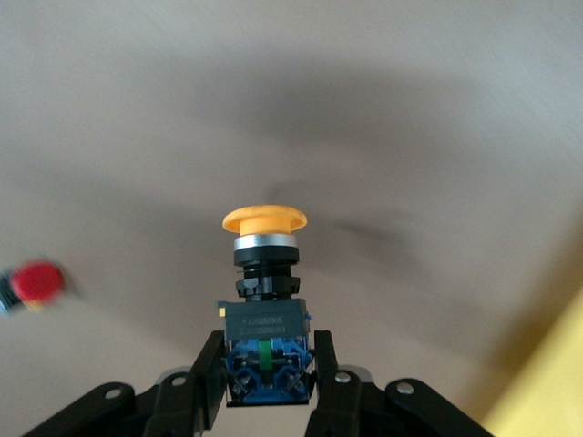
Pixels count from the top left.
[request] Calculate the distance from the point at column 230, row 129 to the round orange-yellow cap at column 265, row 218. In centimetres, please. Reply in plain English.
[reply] approx 10.1 cm
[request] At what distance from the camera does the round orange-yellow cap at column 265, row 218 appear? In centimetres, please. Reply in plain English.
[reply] Somewhere near 14.9 cm.
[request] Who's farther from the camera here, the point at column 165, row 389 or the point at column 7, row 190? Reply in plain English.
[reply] Farther: the point at column 7, row 190
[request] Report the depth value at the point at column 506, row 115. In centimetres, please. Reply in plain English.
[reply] 17.3 cm, roughly.
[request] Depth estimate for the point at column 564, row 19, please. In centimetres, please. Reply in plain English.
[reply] 15.5 cm, roughly.
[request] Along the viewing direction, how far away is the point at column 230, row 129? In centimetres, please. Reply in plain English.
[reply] About 22.7 cm.
